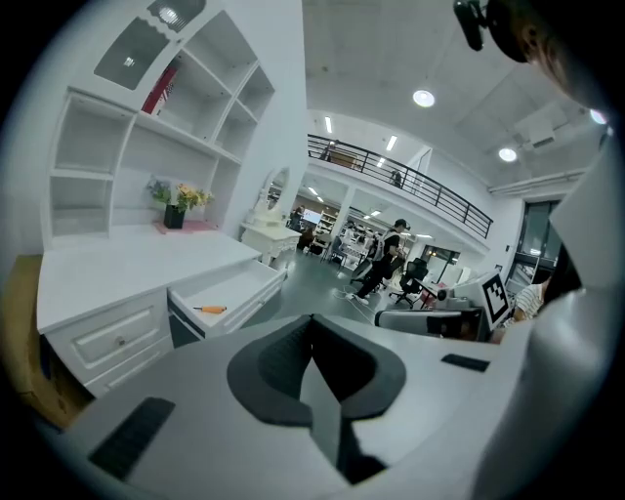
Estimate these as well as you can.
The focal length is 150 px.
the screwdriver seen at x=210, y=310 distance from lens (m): 0.47
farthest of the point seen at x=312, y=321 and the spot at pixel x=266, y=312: spot at pixel x=266, y=312
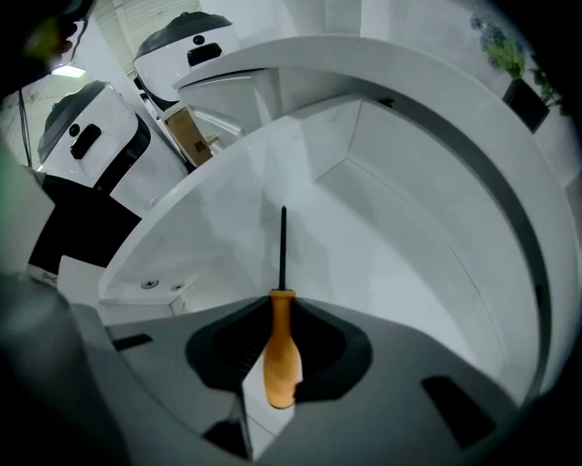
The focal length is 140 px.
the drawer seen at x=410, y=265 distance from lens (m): 0.11
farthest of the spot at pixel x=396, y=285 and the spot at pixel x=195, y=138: spot at pixel x=195, y=138
